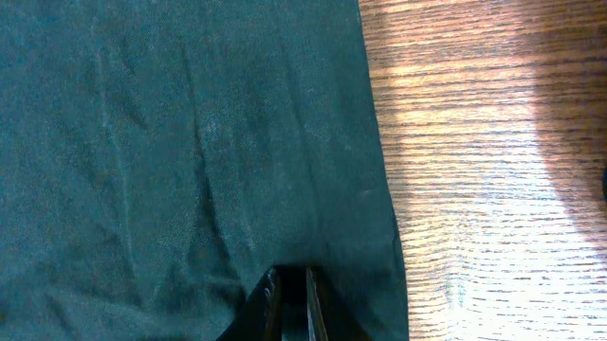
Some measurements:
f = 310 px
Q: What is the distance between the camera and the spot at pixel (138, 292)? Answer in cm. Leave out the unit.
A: 11.7
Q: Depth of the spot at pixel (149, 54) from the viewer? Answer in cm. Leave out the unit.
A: 10.3
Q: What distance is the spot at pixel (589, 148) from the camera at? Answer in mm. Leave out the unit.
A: 83
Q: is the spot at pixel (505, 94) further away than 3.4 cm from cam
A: yes
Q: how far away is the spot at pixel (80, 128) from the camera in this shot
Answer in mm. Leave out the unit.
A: 113
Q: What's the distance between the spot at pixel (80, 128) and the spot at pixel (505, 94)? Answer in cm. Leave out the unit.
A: 14.2
